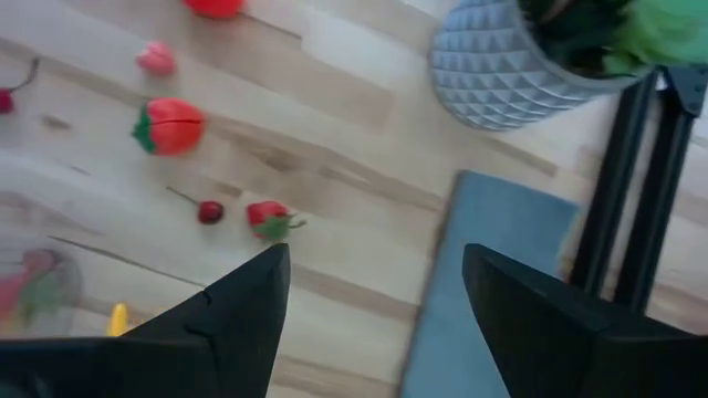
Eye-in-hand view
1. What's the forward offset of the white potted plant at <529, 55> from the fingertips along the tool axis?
About 14.6 centimeters
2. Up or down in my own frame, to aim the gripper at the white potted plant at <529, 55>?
Up
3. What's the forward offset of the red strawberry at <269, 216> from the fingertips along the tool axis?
About 15.9 centimeters
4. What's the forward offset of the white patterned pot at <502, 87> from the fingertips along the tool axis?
About 17.8 centimeters
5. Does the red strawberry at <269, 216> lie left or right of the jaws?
Left
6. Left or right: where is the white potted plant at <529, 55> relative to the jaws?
Right
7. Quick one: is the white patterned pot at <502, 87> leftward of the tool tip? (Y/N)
N
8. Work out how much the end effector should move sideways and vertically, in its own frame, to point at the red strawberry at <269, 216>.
Left 7.4 centimeters and down 5.5 centimeters
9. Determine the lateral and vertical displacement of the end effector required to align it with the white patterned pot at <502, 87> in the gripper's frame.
Right 10.0 centimeters and up 3.9 centimeters
